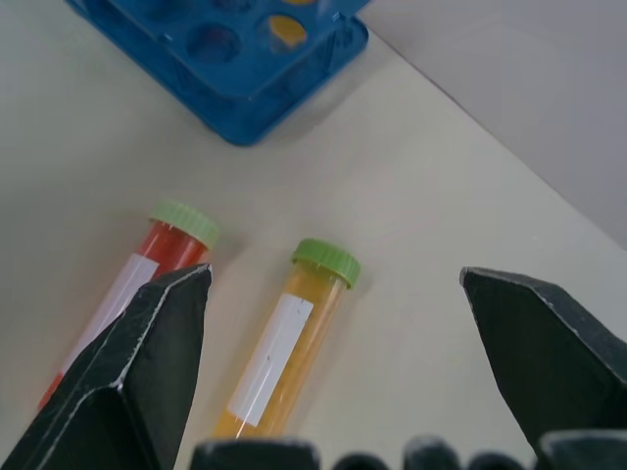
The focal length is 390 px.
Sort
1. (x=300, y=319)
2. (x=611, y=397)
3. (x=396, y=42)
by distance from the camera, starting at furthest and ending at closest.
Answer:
(x=396, y=42), (x=300, y=319), (x=611, y=397)

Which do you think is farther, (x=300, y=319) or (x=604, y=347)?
(x=300, y=319)

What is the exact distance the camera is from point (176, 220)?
18.7cm

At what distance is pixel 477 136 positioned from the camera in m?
0.28

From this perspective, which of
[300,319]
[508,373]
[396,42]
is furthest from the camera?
[396,42]

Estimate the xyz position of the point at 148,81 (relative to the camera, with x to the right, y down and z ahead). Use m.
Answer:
(-0.101, -0.096, 0.241)

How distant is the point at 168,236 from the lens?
184 millimetres

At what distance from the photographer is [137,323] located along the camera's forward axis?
0.218 ft

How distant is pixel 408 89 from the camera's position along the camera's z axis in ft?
0.91

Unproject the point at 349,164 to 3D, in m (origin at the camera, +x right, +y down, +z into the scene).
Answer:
(0.026, -0.045, 0.247)

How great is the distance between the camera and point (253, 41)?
212mm

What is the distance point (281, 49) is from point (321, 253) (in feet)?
0.38

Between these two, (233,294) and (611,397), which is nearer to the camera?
(611,397)

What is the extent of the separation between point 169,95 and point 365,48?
144mm

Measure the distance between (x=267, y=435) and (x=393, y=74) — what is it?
0.807 ft

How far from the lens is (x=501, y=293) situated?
0.278 feet

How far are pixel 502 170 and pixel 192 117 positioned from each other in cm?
21.2

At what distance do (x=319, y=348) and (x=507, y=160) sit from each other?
193 millimetres

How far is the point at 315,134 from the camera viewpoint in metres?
0.25

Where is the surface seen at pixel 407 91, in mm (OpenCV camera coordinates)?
(71, -103, 277)

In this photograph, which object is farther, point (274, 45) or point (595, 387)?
point (274, 45)

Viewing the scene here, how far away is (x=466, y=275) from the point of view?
9.8cm

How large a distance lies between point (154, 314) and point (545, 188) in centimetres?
28.5
